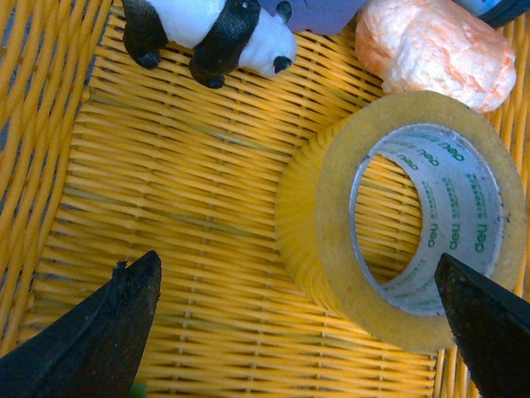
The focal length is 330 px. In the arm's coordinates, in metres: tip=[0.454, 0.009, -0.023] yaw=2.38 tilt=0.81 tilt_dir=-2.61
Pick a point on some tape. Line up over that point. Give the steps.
Tape: at (453, 157)
Where the gripper would land: (246, 272)
Gap right in the picture ≈ 0.088 m
Gap up in the picture ≈ 0.054 m
Picture right, in the arm's axes = (cos(yaw), sin(yaw)) = (cos(2.38), sin(2.38)) = (-0.724, 0.690)
Picture up, in the arm's axes = (-sin(yaw), cos(yaw)) = (-0.690, -0.724)
Move = gap right × picture right + gap up × picture up = 0.088 × (-0.724, 0.690) + 0.054 × (-0.690, -0.724) = (-0.101, 0.022) m
New position = tip + move = (0.454, 0.009) + (-0.101, 0.022) = (0.353, 0.031) m
Length of the move = √((-0.101)² + 0.022²) = 0.103 m
Lined up to begin with (within 0.02 m)? 0.103 ≥ 0.02, so no
